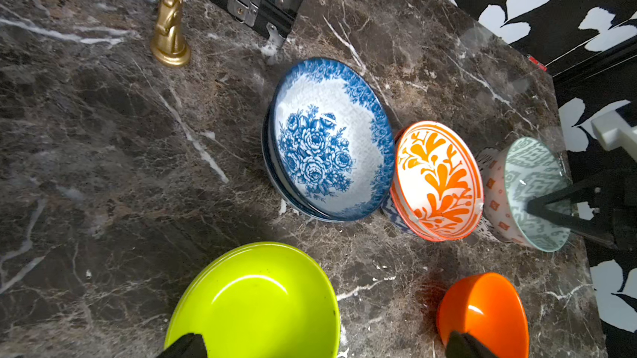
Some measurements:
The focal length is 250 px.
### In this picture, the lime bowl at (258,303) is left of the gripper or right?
left

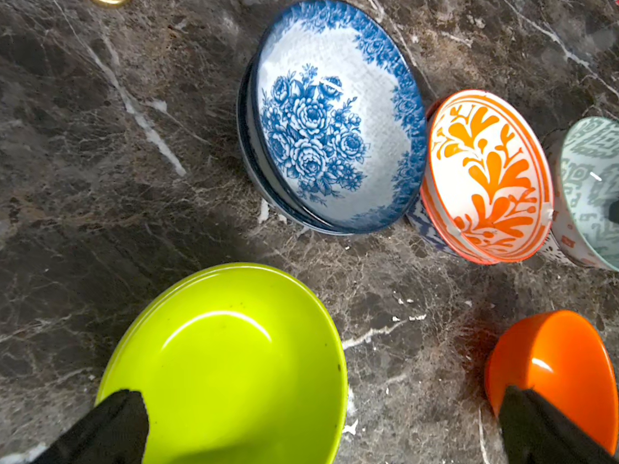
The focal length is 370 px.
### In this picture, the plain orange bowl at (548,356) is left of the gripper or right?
right

